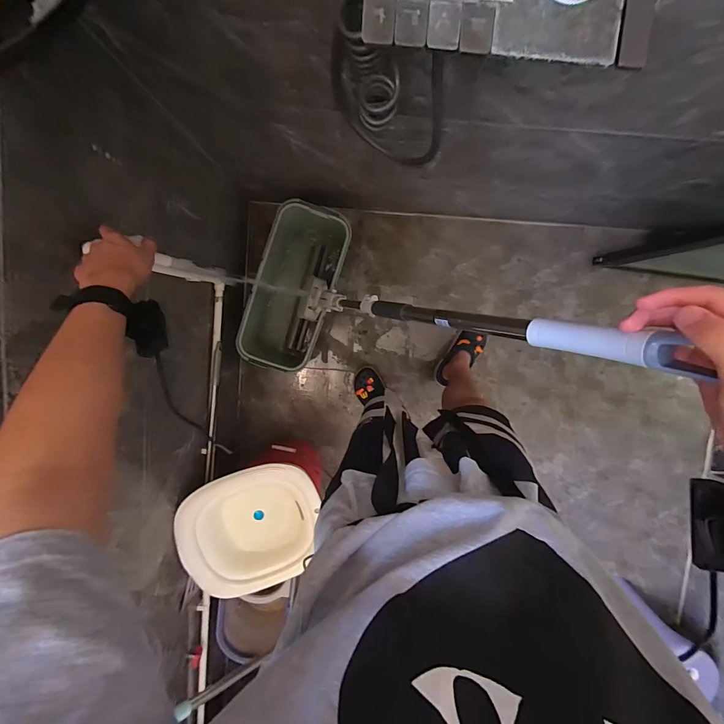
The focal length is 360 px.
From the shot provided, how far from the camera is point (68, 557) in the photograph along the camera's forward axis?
21.4cm

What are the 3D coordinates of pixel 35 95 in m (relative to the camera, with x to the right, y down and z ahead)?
(-0.419, -0.342, 0.460)

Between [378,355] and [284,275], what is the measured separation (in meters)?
0.483

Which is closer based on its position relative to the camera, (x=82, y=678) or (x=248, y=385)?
(x=82, y=678)

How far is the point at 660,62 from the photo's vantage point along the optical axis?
1.823 ft

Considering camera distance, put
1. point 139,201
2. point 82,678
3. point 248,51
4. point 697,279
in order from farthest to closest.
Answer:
point 697,279
point 139,201
point 248,51
point 82,678

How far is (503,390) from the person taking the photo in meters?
1.437

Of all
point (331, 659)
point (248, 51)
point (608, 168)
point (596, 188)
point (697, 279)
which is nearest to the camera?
point (331, 659)

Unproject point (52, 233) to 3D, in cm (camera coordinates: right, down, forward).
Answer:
(-44.4, -18.5, 51.5)

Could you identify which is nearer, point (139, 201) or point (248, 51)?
point (248, 51)

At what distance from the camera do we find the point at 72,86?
0.521 m

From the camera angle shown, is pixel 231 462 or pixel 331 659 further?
pixel 231 462

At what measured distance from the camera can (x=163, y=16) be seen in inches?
20.15

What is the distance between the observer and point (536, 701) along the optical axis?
0.212m

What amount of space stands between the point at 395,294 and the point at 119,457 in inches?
39.83

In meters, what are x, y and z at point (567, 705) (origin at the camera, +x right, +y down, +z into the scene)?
(0.120, 0.201, 0.209)

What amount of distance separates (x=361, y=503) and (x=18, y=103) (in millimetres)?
639

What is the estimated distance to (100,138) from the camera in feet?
1.910

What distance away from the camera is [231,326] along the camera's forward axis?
1255 millimetres

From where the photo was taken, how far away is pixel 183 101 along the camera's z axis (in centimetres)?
77.6

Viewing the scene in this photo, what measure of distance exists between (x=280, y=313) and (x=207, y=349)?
0.388 meters

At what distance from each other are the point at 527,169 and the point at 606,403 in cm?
97.3

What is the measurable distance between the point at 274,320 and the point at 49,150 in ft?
3.037
